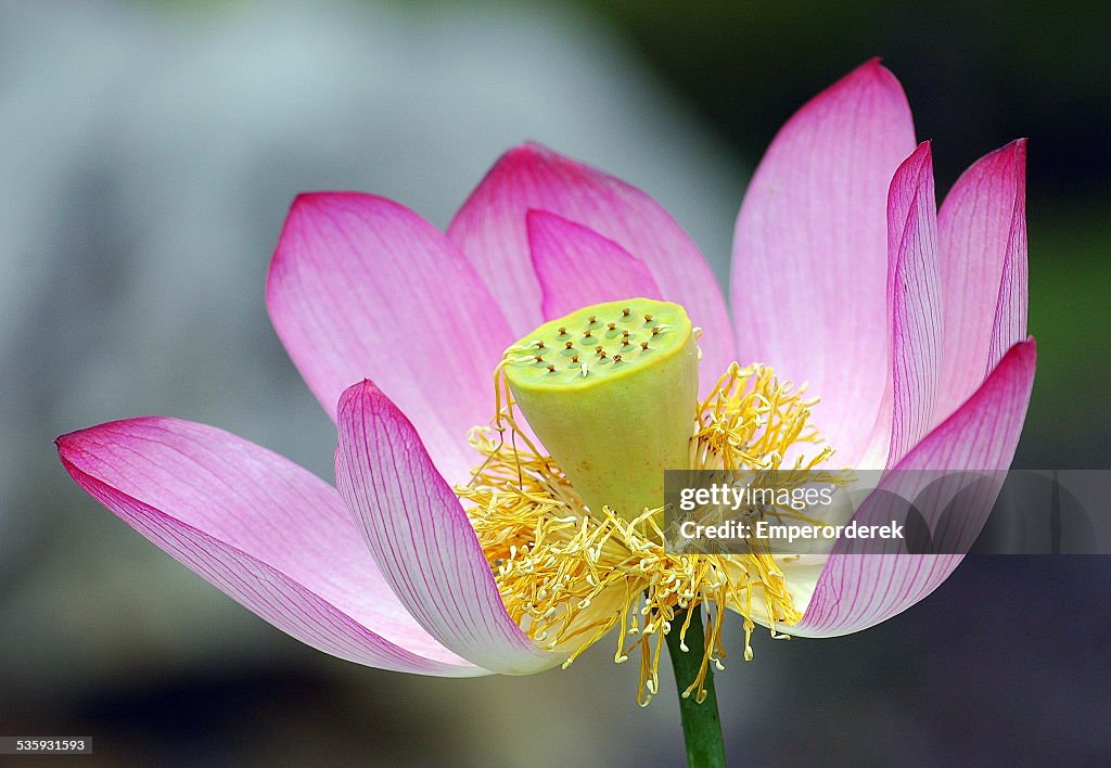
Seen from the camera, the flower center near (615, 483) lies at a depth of 12.6 in.
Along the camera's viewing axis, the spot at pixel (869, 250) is 13.8 in out.
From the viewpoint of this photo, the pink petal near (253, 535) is 12.6 in away.
